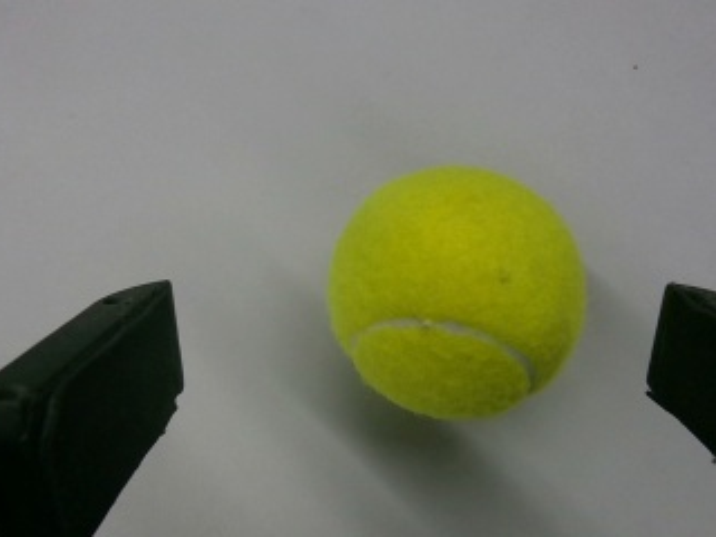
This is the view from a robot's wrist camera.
Which object, point (142, 182) or point (567, 350), has more distance to the camera?
A. point (567, 350) B. point (142, 182)
B
Straight-line distance, point (213, 345) to the ball located at (459, 291)?
A. 9.5 centimetres B. 5.5 centimetres
A
Does the ball located at (459, 291) fall at a range of less than 20 centimetres from the camera?
A. No B. Yes
B
Give me the depth of point (410, 271).
A. 5.1 centimetres B. 10.2 centimetres C. 20.2 centimetres
B
